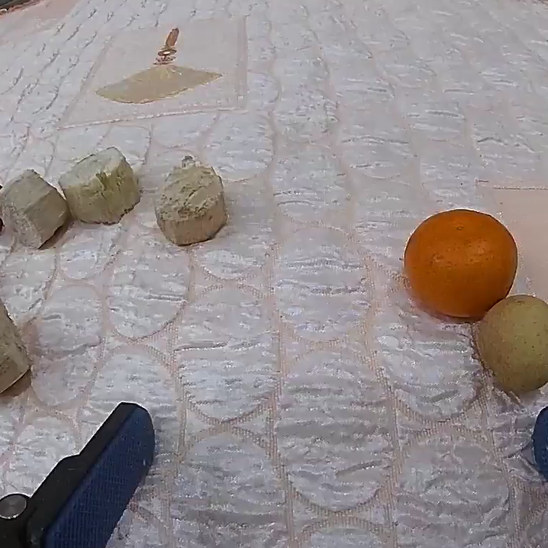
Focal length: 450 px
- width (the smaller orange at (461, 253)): 3.1 cm
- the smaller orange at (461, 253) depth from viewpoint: 11.5 cm
